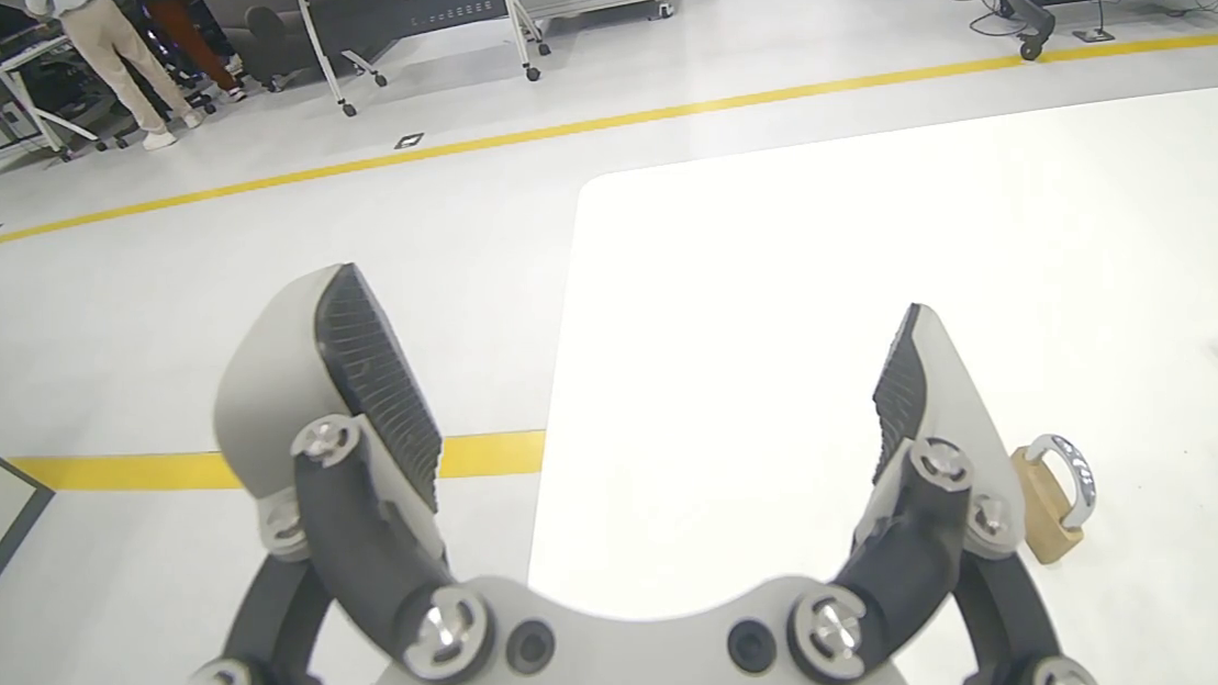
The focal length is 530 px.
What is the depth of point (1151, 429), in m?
0.268
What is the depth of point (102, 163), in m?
3.009
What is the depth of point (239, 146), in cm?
272.4
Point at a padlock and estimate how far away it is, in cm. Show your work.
Pixel: (1051, 502)
Endpoints: (1046, 434), (1067, 552)
Size in pixels = sqrt((1067 - 1046)^2 + (552 - 434)^2) = 120 px
Real size: about 5.5 cm
Depth = focal length * real size / size in pixels = 530 * 5.5 / 120 = 24.3 cm
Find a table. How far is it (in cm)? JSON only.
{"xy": [851, 256], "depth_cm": 39.4}
